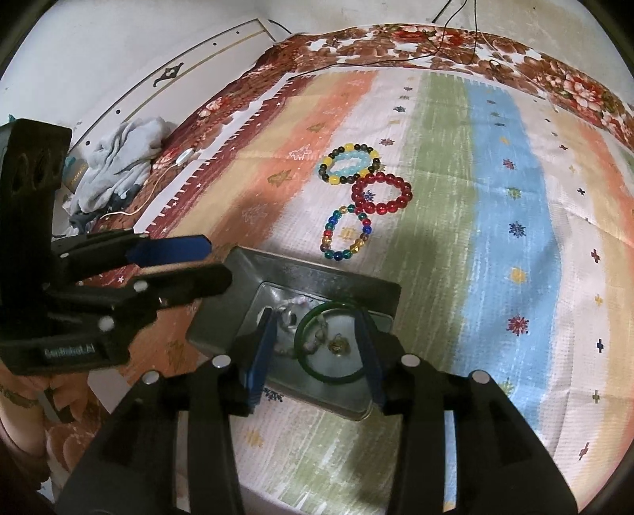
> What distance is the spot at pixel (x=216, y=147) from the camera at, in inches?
18 in
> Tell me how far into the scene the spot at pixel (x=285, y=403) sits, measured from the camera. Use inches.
7 in
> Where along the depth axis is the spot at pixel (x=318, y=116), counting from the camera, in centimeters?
42 cm
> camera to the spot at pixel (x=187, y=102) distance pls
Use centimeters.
66 cm
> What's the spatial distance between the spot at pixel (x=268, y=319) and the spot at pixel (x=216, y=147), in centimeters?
49 cm
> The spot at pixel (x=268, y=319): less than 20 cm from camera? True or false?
true
